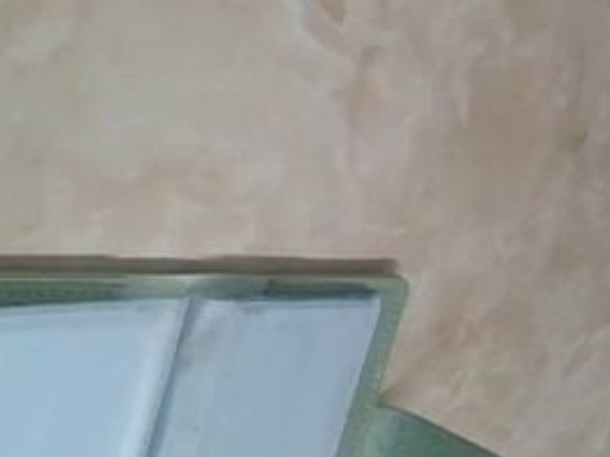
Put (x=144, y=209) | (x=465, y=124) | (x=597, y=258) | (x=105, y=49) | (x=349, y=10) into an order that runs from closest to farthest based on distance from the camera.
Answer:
1. (x=105, y=49)
2. (x=144, y=209)
3. (x=349, y=10)
4. (x=465, y=124)
5. (x=597, y=258)

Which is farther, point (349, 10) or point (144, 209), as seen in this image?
point (349, 10)

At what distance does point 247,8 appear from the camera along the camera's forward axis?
191 millimetres

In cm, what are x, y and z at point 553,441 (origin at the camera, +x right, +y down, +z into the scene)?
(11.0, 9.4, 40.7)

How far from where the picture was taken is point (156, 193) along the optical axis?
19.1 centimetres

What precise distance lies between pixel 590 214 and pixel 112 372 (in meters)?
0.229

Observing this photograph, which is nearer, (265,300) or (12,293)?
(12,293)

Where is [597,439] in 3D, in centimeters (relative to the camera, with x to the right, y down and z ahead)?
(14.5, 10.4, 45.1)

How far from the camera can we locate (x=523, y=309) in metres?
0.338

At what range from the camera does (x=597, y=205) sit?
361 mm

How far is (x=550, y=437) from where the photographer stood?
15.83 inches

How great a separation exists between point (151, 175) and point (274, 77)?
3.7 cm

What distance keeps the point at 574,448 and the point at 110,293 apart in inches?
11.97

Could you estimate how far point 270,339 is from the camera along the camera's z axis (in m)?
0.223

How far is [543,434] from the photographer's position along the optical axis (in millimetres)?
394

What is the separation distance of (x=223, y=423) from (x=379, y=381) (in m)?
0.066

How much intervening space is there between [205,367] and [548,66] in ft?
0.516

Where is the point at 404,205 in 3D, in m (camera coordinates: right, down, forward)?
(0.029, -0.007, 0.258)

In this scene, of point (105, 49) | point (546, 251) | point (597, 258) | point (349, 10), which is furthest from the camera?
point (597, 258)

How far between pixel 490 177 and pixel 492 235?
2.3 cm

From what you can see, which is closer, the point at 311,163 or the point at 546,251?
the point at 311,163

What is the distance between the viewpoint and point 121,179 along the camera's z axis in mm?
183

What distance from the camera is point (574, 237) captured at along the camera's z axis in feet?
1.157
